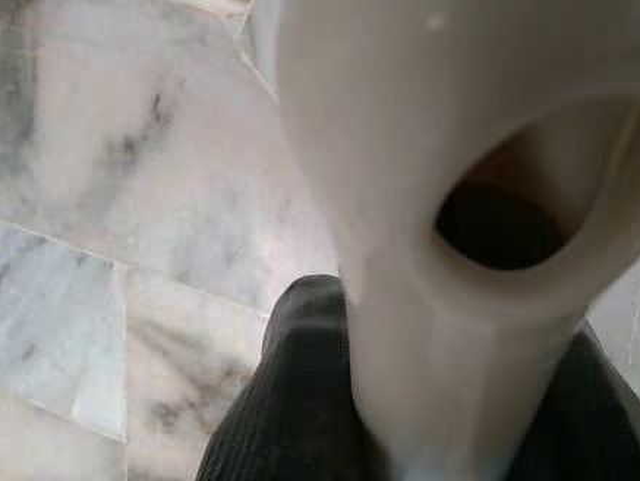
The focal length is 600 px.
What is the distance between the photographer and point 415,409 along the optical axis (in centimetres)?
5.9

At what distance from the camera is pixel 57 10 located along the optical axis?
2.641 ft

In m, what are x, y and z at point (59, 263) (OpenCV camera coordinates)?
(-0.333, 0.030, 0.801)

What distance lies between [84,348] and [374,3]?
805 millimetres

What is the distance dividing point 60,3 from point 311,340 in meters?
0.859

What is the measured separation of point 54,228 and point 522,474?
822mm

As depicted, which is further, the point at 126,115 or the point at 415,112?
the point at 126,115

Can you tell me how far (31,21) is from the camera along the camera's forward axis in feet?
2.679

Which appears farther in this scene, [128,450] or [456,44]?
[128,450]

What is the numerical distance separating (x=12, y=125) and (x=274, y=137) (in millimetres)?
361

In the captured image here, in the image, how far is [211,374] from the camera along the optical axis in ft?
2.424

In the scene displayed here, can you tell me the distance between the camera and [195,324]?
0.745m

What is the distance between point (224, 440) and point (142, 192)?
2.422 ft

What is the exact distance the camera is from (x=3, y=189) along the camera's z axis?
2.711ft

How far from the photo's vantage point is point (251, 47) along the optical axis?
727mm

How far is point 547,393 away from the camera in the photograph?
66 mm

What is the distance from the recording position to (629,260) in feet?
0.199

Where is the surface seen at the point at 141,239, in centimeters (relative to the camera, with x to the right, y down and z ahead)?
(-22.0, 0.0, 76.7)

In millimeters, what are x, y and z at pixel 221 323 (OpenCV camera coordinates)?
(-117, 101, 735)

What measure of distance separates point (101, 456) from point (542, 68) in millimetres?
837

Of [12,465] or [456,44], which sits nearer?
[456,44]
